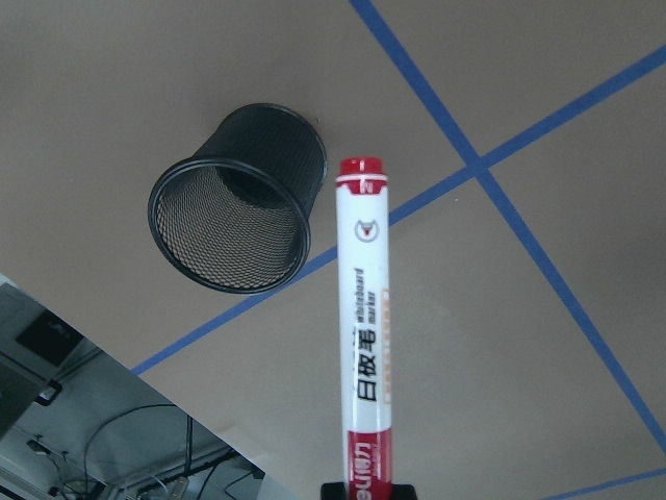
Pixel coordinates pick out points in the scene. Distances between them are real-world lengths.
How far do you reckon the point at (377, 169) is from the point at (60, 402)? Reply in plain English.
Close to 212.2 cm.
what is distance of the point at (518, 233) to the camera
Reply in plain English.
About 35.6 cm from the camera.
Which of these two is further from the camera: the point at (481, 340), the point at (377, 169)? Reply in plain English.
the point at (481, 340)
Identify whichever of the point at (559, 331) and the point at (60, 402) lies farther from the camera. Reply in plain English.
Farther: the point at (60, 402)
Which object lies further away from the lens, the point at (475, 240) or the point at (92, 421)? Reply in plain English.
Probably the point at (92, 421).
